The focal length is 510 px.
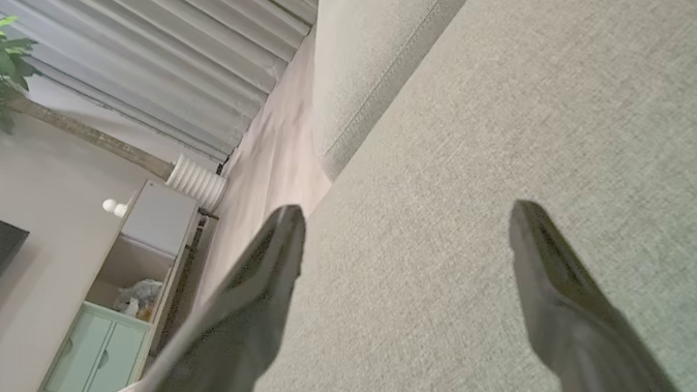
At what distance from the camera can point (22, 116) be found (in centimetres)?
350.2

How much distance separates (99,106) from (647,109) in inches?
173.52

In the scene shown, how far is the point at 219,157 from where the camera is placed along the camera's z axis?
14.161 feet

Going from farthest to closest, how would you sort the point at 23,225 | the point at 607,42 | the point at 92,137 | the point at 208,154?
the point at 208,154
the point at 92,137
the point at 23,225
the point at 607,42

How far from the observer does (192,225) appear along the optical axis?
3141 mm

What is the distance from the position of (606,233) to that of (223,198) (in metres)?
3.452

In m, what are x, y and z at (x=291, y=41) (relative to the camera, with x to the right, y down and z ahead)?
(-0.416, -1.130, 3.765)

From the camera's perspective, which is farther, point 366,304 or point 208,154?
point 208,154

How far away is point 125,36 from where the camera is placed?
147.84 inches

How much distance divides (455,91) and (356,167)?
0.447 feet

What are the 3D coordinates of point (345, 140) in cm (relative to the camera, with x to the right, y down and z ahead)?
(-0.3, -7.3, 66.9)

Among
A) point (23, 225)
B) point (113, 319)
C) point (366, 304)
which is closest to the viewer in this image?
point (366, 304)

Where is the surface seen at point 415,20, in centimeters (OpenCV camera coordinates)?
(7.8, -20.5, 58.4)

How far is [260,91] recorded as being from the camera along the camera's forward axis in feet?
13.045

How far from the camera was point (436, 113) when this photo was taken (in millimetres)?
309

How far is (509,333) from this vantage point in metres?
0.179

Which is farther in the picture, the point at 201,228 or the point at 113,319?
the point at 201,228

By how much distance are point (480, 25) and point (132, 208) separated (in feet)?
9.644

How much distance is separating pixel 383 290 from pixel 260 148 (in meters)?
3.035

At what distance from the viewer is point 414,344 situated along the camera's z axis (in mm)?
224

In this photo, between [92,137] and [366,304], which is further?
[92,137]

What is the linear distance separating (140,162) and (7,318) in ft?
4.230

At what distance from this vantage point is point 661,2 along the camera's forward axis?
0.183 m
